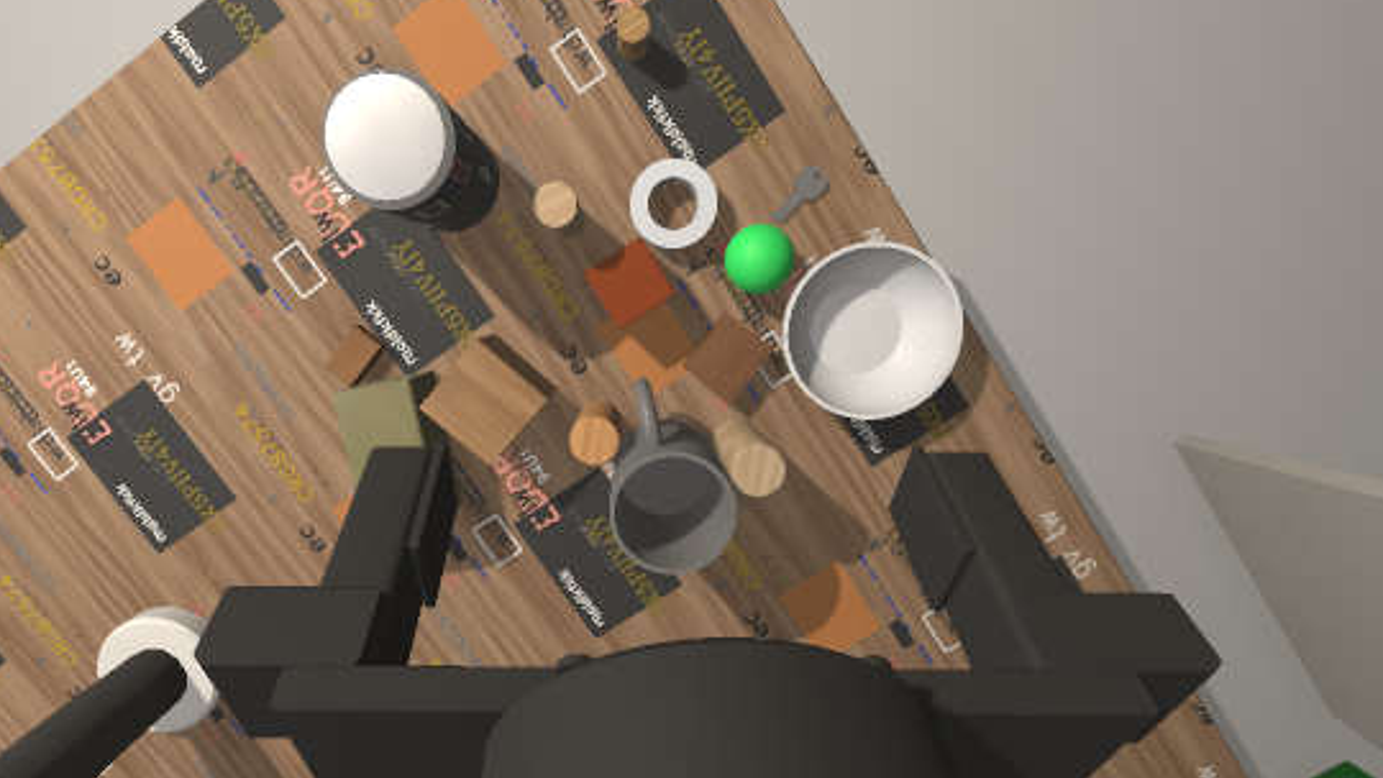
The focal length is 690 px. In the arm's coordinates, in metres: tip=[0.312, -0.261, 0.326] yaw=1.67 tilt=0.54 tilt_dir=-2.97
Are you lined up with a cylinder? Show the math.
Cylinder: at (595, 433)
Spot straight below the gripper: (644, 349)
Gap right in the picture ~ -0.030 m
Gap up in the picture ~ -0.044 m
Picture right, in the arm's axes = (cos(yaw), sin(yaw)) = (cos(1.67), sin(1.67)) = (-0.099, 0.995)
Picture up, in the arm's axes = (-sin(yaw), cos(yaw)) = (-0.995, -0.099)
Move = gap right * picture right + gap up * picture up = -0.030 * (-0.099, 0.995) + (-0.044) * (-0.995, -0.099) = (0.047, -0.025) m
Target = tip + move = (0.312, -0.261) + (0.047, -0.025) = (0.359, -0.286) m
Length of the move = sqrt(0.047**2 + (-0.025)**2) = 0.053 m
Lined up (within 0.02 m)? 0.053 >= 0.02, so no
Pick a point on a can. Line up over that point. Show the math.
Can: at (408, 152)
Spot straight below the gripper: (644, 349)
Gap right in the picture ~ -0.117 m
Gap up in the picture ~ 0.102 m
Picture right, in the arm's axes = (cos(yaw), sin(yaw)) = (cos(1.67), sin(1.67)) = (-0.099, 0.995)
Picture up, in the arm's axes = (-sin(yaw), cos(yaw)) = (-0.995, -0.099)
Move = gap right * picture right + gap up * picture up = -0.117 * (-0.099, 0.995) + 0.102 * (-0.995, -0.099) = (-0.090, -0.127) m
Target = tip + move = (0.312, -0.261) + (-0.090, -0.127) = (0.222, -0.388) m
Length of the move = sqrt((-0.090)**2 + (-0.127)**2) = 0.156 m
Lined up already (within 0.02 m)? 0.156 >= 0.02, so no
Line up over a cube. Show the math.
Cube: at (487, 397)
Spot straight below the gripper: (644, 349)
Gap right in the picture ~ -0.095 m
Gap up in the picture ~ -0.026 m
Picture right, in the arm's axes = (cos(yaw), sin(yaw)) = (cos(1.67), sin(1.67)) = (-0.099, 0.995)
Picture up, in the arm's axes = (-sin(yaw), cos(yaw)) = (-0.995, -0.099)
Move = gap right * picture right + gap up * picture up = -0.095 * (-0.099, 0.995) + (-0.026) * (-0.995, -0.099) = (0.035, -0.092) m
Target = tip + move = (0.312, -0.261) + (0.035, -0.092) = (0.347, -0.353) m
Length of the move = sqrt(0.035**2 + (-0.092)**2) = 0.098 m
Lined up already (within 0.02 m)? 0.098 >= 0.02, so no
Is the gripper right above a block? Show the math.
Block: at (628, 282)
Spot straight below the gripper: (644, 349)
Gap right in the picture ~ -0.011 m
Gap up in the picture ~ 0.043 m
Picture right, in the arm's axes = (cos(yaw), sin(yaw)) = (cos(1.67), sin(1.67)) = (-0.099, 0.995)
Picture up, in the arm's axes = (-sin(yaw), cos(yaw)) = (-0.995, -0.099)
Move = gap right * picture right + gap up * picture up = -0.011 * (-0.099, 0.995) + 0.043 * (-0.995, -0.099) = (-0.042, -0.015) m
Target = tip + move = (0.312, -0.261) + (-0.042, -0.015) = (0.270, -0.276) m
Length of the move = sqrt((-0.042)**2 + (-0.015)**2) = 0.045 m
Lined up (within 0.02 m)? 0.045 >= 0.02, so no
